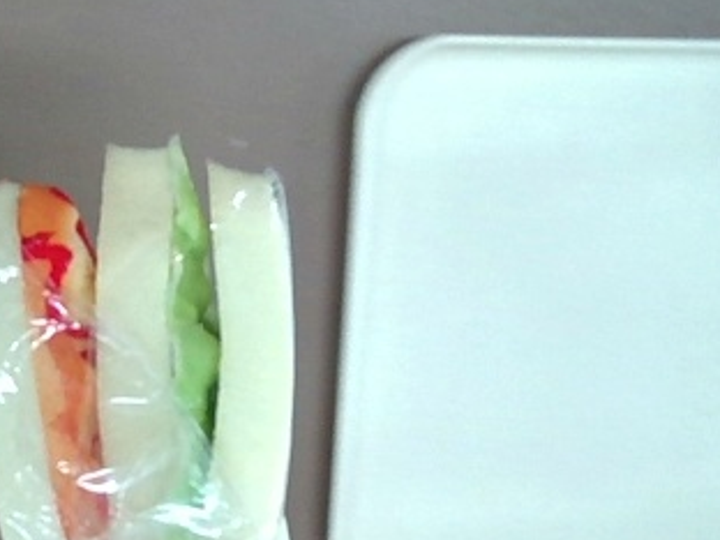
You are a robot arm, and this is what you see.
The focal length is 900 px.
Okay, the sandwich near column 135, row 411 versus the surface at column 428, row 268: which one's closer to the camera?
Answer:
The sandwich near column 135, row 411
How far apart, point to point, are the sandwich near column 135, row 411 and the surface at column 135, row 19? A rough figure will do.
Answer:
~24cm
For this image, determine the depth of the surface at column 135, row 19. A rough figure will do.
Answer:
~33cm
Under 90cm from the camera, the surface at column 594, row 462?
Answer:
Yep
